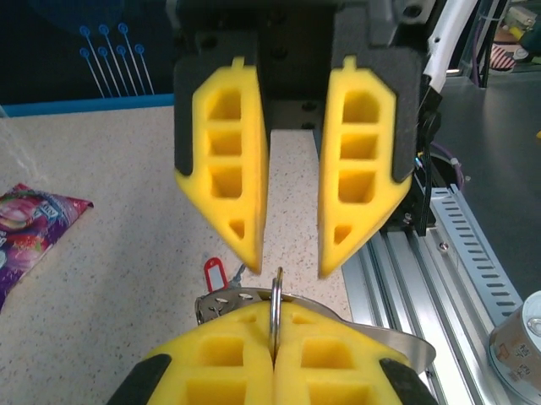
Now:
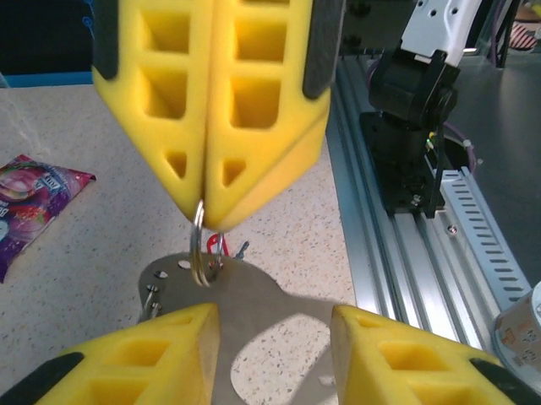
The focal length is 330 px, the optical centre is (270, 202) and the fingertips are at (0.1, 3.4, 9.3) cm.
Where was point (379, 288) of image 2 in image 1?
[374, 305]
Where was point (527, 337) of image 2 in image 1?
[520, 352]
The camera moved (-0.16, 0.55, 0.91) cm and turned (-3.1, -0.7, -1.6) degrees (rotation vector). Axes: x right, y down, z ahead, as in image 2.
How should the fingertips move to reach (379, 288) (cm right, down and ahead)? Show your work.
Same point in image 1: (374, 305)
Lens distortion: small
With the camera's turn undone = (374, 305) rotated by (3.1, 0.7, 1.6) degrees = (374, 289)
Parallax in x = 374 - 379 = -5 px, too small to triangulate
Depth ≈ 33.4 cm
Right of the camera = (x - centre x) × depth / focal length = (379 - 270) × 33.4 / 330 = 11.0 cm
Down from the camera = (y - centre y) × depth / focal length = (288 - 202) × 33.4 / 330 = 8.7 cm
Offset = (right, down, depth) - fingertips = (11.0, 8.7, 33.4) - (0.1, 3.4, 9.3) = (10.9, 5.3, 24.1) cm
If I closed now, would that point be between the fingertips? no
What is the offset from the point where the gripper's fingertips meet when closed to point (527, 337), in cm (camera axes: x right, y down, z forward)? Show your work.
Same point in image 1: (520, 352)
Lens distortion: small
With the camera's turn undone = (520, 352) rotated by (3.1, 0.7, 1.6) degrees = (516, 339)
Parallax in x = 516 - 527 = -11 px
Pixels from centre = 516 - 270 = 246 px
Depth = (focal length × move right - pixels from centre × move ahead) / parallax = (330 × (-0.16) - 246 × 0.91) / (-11) = (-52.8 - 223.86) / (-11) = -276.66 / (-11) = 25.2 cm
Right of the camera ≈ 19.9 cm
Down from the camera ≈ 10.5 cm
Offset = (right, down, depth) - fingertips = (19.9, 10.5, 25.2) - (0.1, 3.4, 9.3) = (19.8, 7.1, 15.9) cm
If I closed now, would that point be between the fingertips? no
